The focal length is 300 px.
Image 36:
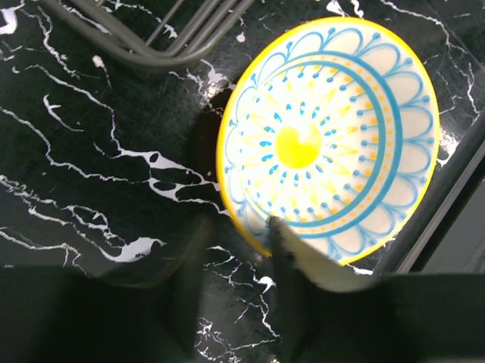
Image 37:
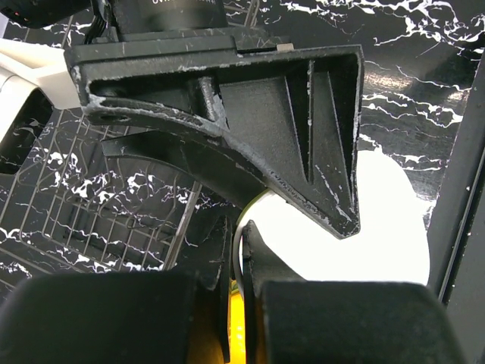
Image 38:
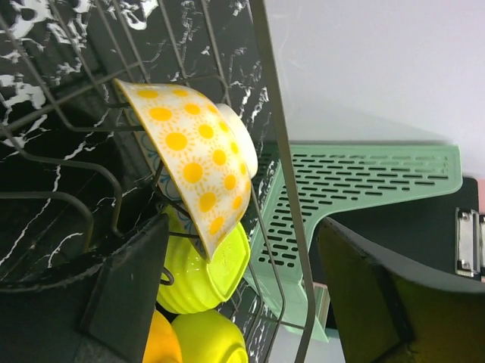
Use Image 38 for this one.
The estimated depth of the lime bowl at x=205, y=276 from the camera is 0.226 meters.
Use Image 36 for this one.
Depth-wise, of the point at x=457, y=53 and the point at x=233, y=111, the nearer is the point at x=233, y=111.
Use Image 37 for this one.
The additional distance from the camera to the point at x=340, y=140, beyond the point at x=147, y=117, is 0.037 meters.
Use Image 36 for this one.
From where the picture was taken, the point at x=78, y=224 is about 0.188 meters away.
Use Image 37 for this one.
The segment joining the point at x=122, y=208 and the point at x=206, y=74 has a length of 0.376 meters.
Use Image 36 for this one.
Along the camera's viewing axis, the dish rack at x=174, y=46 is 0.183 meters out.
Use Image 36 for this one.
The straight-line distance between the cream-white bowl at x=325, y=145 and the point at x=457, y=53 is 0.151 meters.
